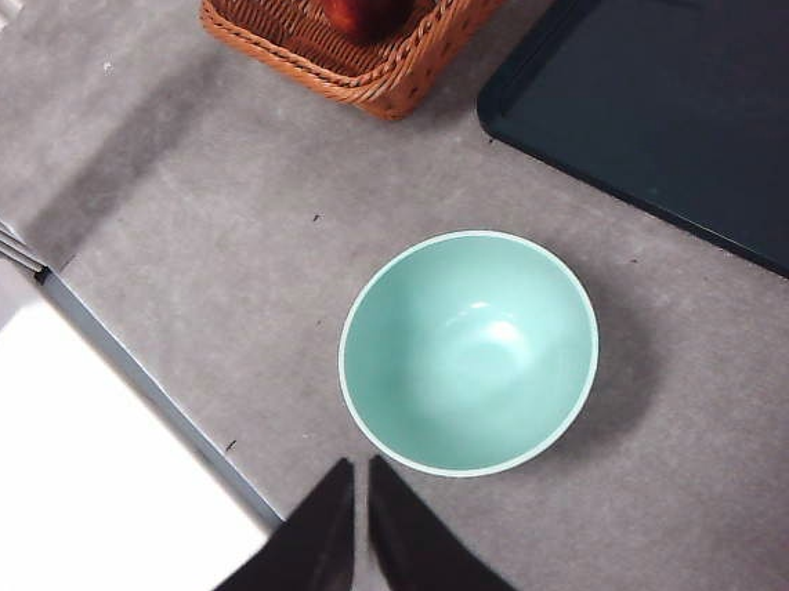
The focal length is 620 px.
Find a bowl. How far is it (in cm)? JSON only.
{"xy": [467, 356], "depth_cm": 34.1}
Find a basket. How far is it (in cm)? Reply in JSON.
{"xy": [384, 78], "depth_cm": 36.0}
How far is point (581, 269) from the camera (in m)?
0.339
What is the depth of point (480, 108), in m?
0.396
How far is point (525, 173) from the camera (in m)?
0.373
